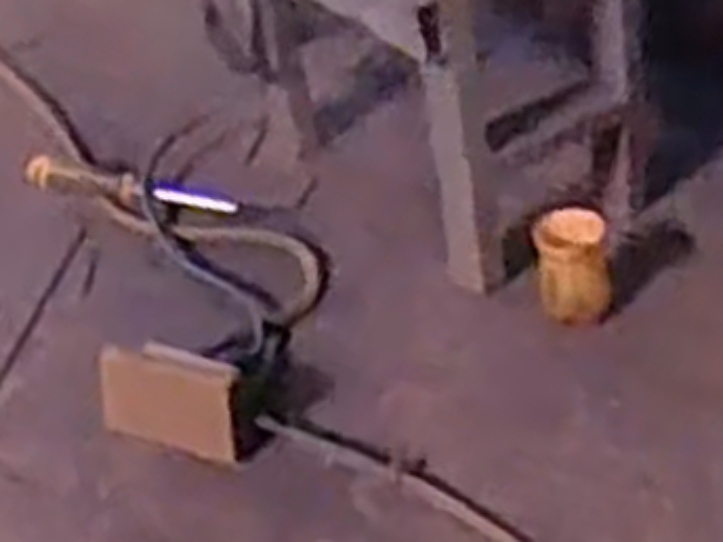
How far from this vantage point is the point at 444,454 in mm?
1261

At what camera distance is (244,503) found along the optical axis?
1241 millimetres

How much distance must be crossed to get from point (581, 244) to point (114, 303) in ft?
1.41

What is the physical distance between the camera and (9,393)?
1411 millimetres

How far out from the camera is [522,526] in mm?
1185

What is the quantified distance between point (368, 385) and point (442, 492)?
0.478ft

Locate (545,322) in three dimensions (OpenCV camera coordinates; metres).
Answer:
(0.155, 0.044, 1.382)

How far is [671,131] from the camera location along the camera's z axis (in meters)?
1.54

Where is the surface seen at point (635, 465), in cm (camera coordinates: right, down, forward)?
(20.4, 14.6, 121.9)

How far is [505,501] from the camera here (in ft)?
3.97

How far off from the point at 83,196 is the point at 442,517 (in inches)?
22.09

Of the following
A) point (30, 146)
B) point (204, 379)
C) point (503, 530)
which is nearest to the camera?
point (503, 530)

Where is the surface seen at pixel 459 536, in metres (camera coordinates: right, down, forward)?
(0.070, 0.190, 1.178)

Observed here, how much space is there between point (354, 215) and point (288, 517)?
38.2 cm

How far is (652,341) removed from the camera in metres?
1.34

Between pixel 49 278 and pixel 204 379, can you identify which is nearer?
pixel 204 379

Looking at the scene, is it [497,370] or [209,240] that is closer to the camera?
[497,370]

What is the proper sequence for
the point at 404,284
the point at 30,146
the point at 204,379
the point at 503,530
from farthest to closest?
the point at 30,146, the point at 404,284, the point at 204,379, the point at 503,530

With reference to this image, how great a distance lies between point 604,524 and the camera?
1172 millimetres

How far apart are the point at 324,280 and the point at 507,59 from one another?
269 millimetres

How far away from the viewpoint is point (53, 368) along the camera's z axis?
4.684ft

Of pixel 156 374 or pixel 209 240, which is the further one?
pixel 209 240

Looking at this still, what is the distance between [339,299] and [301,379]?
0.11 metres
